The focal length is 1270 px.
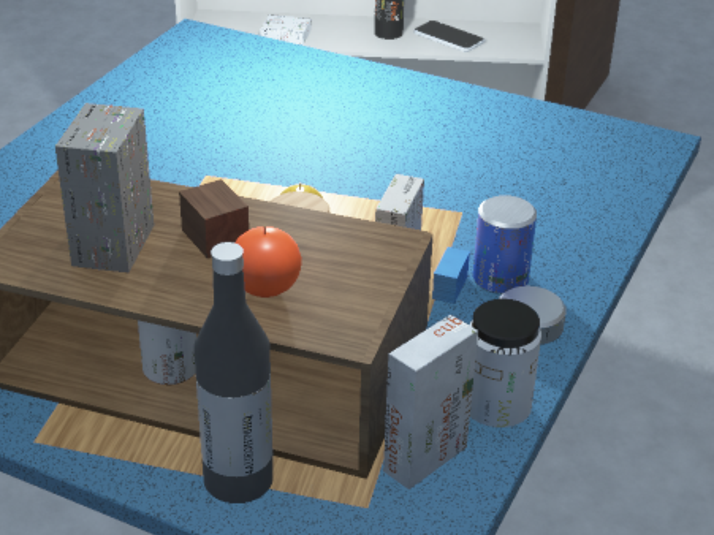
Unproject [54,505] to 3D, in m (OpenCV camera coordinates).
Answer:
(-0.563, 0.444, 2.337)

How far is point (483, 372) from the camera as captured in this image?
55.15 inches

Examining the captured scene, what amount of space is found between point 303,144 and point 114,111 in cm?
60.6

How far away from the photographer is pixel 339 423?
1431 mm

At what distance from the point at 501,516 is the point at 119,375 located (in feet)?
1.559

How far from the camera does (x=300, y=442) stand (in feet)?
4.608

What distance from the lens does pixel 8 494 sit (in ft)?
7.731

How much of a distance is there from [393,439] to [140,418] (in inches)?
11.79

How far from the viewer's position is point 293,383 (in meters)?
1.484

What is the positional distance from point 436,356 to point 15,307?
0.545 meters

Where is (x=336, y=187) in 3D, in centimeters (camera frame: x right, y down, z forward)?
(-3.0, -11.7, 185.6)

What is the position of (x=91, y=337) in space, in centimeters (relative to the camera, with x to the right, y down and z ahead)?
(-32.7, 8.7, 154.5)

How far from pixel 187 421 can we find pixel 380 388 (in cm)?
23.4

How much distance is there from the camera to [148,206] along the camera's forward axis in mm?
1442

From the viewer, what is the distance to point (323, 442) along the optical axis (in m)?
1.405

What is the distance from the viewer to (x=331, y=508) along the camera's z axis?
52.69 inches

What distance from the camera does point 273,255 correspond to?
1.324 metres
